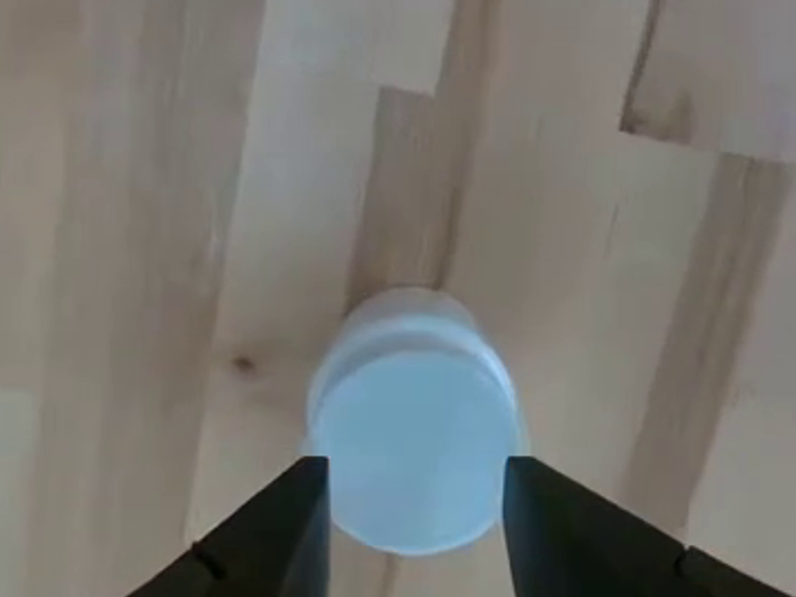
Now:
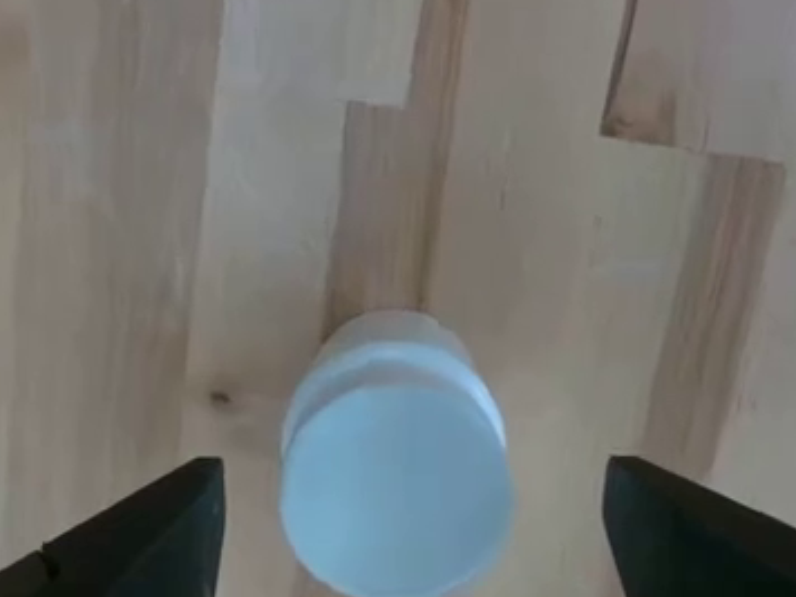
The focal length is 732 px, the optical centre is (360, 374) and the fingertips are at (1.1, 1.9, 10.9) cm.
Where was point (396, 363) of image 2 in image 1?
[421, 333]
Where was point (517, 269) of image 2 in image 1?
[535, 253]
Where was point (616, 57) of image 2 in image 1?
[637, 56]
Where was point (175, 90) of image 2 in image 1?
[217, 69]
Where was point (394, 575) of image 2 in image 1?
[411, 530]
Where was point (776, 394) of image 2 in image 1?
[775, 383]
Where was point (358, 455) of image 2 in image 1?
[382, 421]
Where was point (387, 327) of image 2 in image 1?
[409, 304]
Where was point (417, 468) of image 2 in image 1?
[436, 430]
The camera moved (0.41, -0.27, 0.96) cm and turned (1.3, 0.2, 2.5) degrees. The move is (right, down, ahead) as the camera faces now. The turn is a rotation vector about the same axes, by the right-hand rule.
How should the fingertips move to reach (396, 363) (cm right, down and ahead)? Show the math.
Match in image 1: (421, 333)
Lens distortion: small
With the camera's turn undone = (421, 333) rotated by (-1.3, -0.2, -2.5) degrees = (417, 347)
Disparity in x = 417 − 396 = 21 px
Pixels from centre = 417 − 360 = 57 px
Depth = (focal length × move right − pixels from centre × move ahead) / disparity = (732 × 0.41 − 57 × 0.96) / 21 = (300.12 − 54.72) / 21 = 245.4 / 21 = 11.7 cm
Right of the camera = (x − centre x) × depth / focal length = (396 − 360) × 11.7 / 732 = 0.6 cm
Down from the camera = (y − centre y) × depth / focal length = (363 − 374) × 11.7 / 732 = -0.2 cm
From the fingertips = (right, down, depth) − fingertips = (0.6, -0.2, 11.7) − (1.1, 1.9, 10.9) = (-0.5, -2.1, 0.8) cm
Between the fingers? maybe
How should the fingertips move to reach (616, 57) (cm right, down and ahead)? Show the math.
Match in image 1: (637, 56)
Lens distortion: small
With the camera's turn undone = (637, 56) rotated by (-1.3, -0.2, -2.5) degrees = (618, 64)
Disparity in y = 64 − 57 = 7 px, too small to triangulate
Depth by eye ≈ 15.9 cm
Right of the camera = (x − centre x) × depth / focal length = (616 − 360) × 15.9 / 732 = 5.6 cm
Down from the camera = (y − centre y) × depth / focal length = (57 − 374) × 15.9 / 732 = -6.9 cm
From the fingertips = (right, down, depth) − fingertips = (5.6, -6.9, 15.9) − (1.1, 1.9, 10.9) = (4.5, -8.8, 5.0) cm
Between the fingers? no
